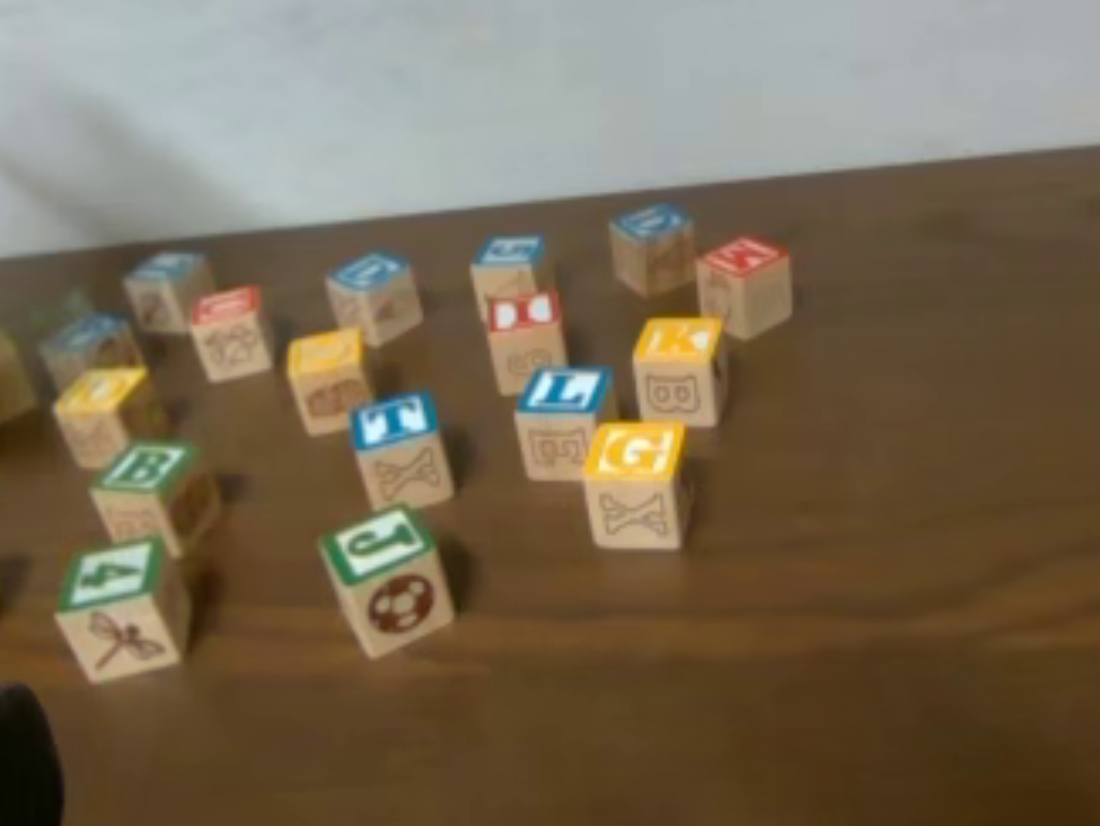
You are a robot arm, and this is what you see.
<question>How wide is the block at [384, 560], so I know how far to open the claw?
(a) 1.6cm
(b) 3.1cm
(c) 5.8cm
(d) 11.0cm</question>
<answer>b</answer>
